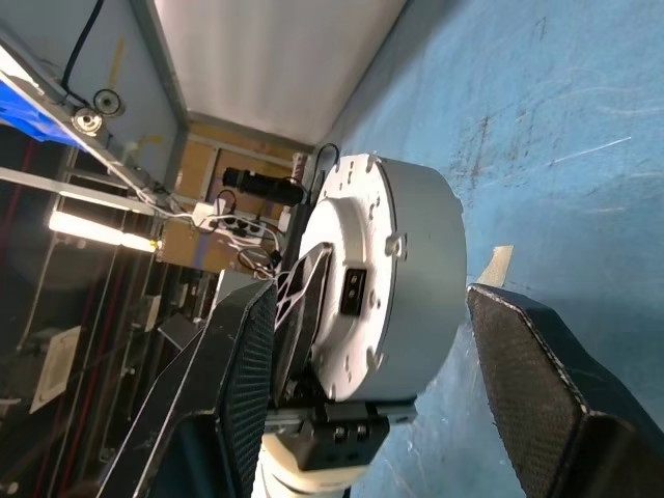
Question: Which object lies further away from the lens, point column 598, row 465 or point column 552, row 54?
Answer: point column 552, row 54

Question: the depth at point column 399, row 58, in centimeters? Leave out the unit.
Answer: 55.7

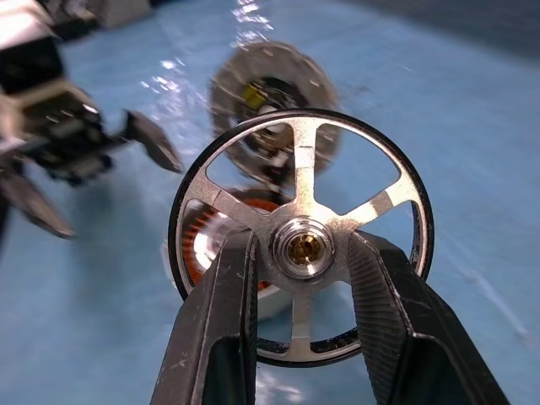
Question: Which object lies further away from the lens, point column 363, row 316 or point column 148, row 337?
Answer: point column 148, row 337

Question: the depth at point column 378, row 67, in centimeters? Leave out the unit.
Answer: 40.1

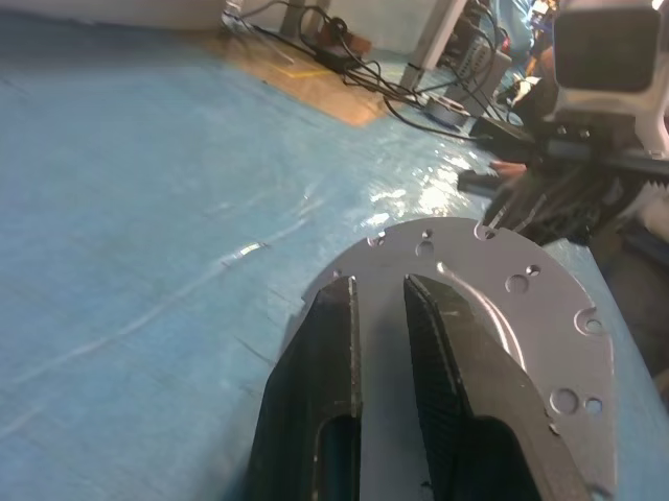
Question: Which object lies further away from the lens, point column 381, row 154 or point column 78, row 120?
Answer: point column 381, row 154

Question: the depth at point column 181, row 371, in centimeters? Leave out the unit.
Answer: 16.1

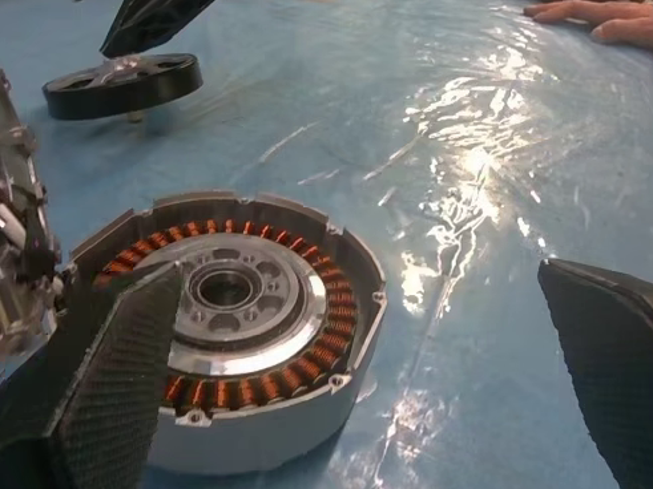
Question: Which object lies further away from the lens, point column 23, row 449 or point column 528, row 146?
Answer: point column 528, row 146

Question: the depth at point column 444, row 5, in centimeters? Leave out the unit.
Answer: 57.9

